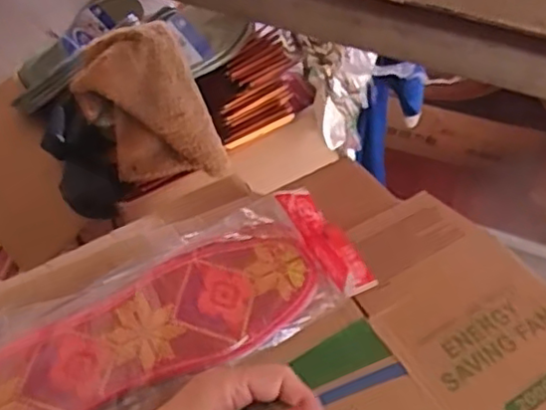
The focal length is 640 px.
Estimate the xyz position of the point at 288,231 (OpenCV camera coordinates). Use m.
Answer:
(0.012, 0.021, 0.524)

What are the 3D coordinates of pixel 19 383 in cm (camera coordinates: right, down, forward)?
(-16.8, 11.8, 42.1)

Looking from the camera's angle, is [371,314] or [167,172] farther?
[167,172]

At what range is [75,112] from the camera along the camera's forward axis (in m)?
0.779

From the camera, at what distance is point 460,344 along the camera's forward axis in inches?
20.05

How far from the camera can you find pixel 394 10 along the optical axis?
0.338m

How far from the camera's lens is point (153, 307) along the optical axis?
0.466 meters

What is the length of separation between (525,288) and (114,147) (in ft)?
1.584

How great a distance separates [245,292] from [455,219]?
8.34 inches

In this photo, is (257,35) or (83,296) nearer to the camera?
(83,296)

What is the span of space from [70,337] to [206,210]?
6.60 inches

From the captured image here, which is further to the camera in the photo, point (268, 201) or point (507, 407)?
point (268, 201)

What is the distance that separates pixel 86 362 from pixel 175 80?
1.328ft

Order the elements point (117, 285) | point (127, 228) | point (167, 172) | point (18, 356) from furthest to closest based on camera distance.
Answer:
point (167, 172) → point (127, 228) → point (117, 285) → point (18, 356)

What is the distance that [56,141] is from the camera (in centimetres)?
78.2

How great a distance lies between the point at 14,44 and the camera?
59.74 inches

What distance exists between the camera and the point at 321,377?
0.484 m

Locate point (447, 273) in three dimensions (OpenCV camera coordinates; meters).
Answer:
(0.142, 0.055, 0.552)

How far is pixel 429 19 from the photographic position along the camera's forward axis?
332 millimetres

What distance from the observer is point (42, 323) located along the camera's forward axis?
17.66 inches

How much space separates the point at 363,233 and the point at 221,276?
5.59 inches

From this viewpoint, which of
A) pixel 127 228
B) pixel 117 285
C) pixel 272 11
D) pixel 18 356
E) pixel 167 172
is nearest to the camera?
pixel 272 11

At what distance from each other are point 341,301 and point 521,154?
2.214 ft
